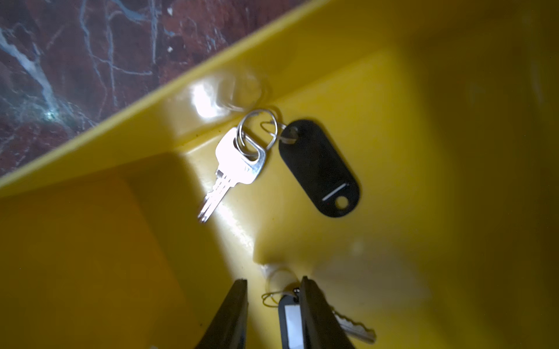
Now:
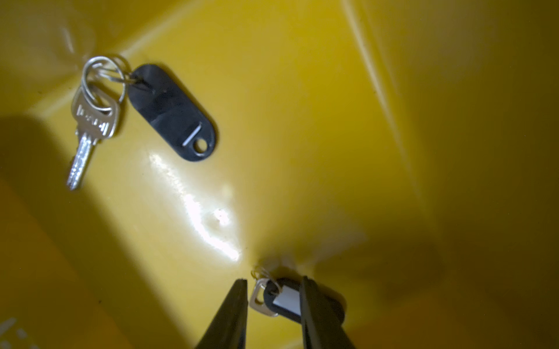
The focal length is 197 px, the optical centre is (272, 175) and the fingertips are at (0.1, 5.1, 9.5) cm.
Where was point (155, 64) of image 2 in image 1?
[310, 120]
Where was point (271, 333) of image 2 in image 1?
out of view
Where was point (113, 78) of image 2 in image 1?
[266, 128]
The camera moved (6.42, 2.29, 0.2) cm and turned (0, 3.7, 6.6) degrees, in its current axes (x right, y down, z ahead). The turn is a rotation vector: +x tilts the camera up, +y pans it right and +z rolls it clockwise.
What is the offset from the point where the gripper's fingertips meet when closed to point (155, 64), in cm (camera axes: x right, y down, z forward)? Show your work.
Same point in image 1: (310, 120)
Lens distortion: small
Corrected for the turn = (310, 120) rotated by (0, -3.7, -6.6) degrees = (290, 117)
Parallax in x = 290 − 155 = 135 px
Pixels from centre = 290 − 272 = 18 px
Depth = (focal length × move right − pixels from centre × move ahead) ÷ parallax = (197 × 6.42 − 18 × 0.2) ÷ 135 = (1264.74 − 3.6) ÷ 135 = 1261.14 ÷ 135 = 9.3 cm
Right of the camera ≈ -5.6 cm
Down from the camera ≈ -4.9 cm
Offset = (right, down, depth) − fingertips = (-5.6, -4.9, 9.3) − (0.1, 5.1, 9.5) = (-5.7, -10.0, -0.2) cm
Between the fingers? no
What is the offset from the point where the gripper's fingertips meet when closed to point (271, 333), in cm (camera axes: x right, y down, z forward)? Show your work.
Same point in image 1: out of view, so can't triangulate
Depth by eye ≈ 11.9 cm
Right of the camera ≈ -0.1 cm
Down from the camera ≈ 8.9 cm
Offset = (right, down, depth) − fingertips = (-0.1, 8.9, 11.9) − (0.1, 5.1, 9.5) = (-0.2, 3.8, 2.4) cm
Between the fingers? no
